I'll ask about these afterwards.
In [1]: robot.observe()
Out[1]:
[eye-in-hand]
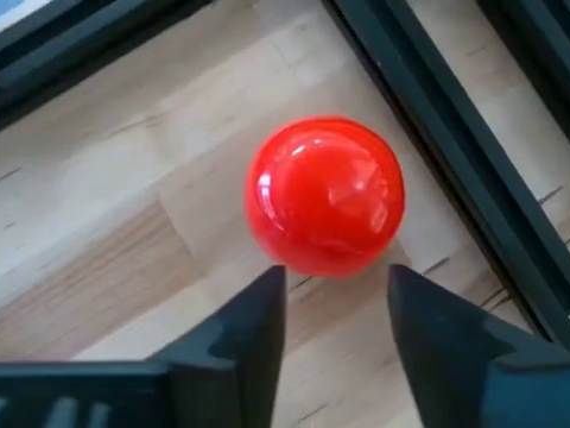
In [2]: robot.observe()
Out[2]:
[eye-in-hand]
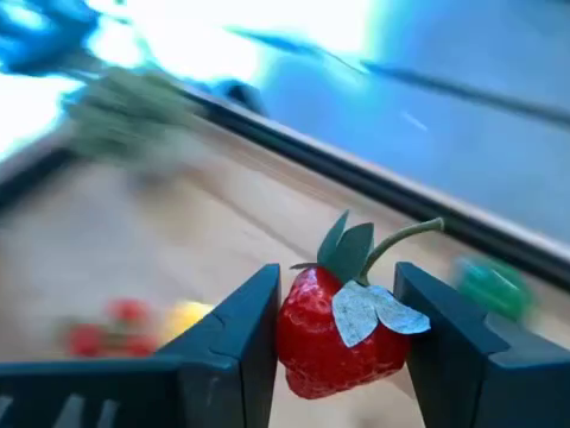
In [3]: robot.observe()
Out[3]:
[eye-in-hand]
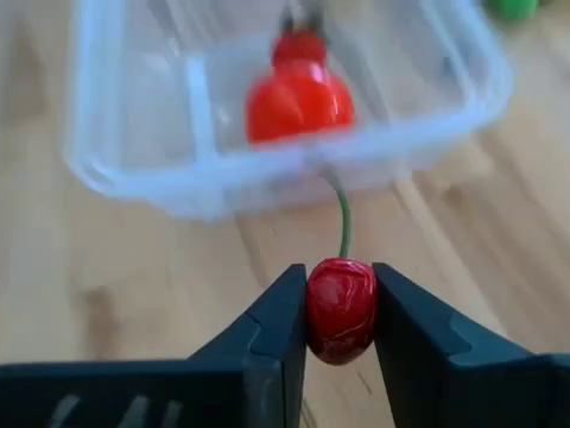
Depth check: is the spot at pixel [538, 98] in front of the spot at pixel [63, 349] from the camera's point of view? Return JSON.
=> {"answer": false}
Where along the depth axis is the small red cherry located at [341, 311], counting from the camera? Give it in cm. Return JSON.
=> {"answer_cm": 8.8}
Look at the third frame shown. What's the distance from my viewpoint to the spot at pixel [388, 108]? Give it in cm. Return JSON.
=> {"answer_cm": 23.2}
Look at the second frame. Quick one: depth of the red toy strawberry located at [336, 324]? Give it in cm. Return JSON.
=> {"answer_cm": 8.5}
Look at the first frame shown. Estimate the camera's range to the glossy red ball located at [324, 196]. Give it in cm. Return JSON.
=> {"answer_cm": 12.0}
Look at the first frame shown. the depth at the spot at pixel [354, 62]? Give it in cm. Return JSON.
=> {"answer_cm": 16.1}
